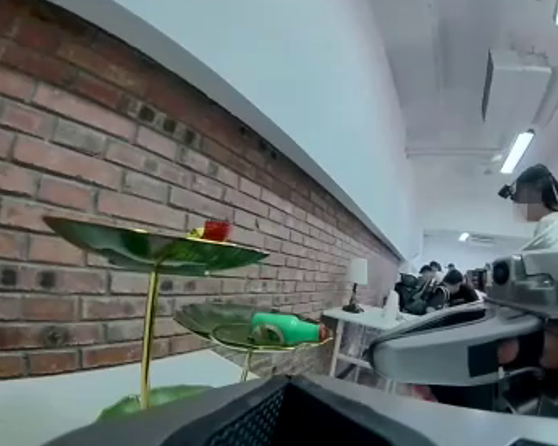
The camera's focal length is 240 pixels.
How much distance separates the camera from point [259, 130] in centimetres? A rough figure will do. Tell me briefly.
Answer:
79 centimeters or so.
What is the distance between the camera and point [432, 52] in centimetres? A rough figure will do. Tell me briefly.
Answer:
Somewhere near 187 centimeters.
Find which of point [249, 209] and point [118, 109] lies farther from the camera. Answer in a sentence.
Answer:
Point [249, 209] is further away.
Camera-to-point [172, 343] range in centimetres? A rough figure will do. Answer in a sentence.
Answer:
It's 60 centimeters away.
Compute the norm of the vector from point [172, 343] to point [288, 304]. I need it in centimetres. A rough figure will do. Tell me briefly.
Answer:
approx 62 centimeters
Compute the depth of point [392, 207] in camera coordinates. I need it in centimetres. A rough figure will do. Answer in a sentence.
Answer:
It's roughly 234 centimeters from the lens.
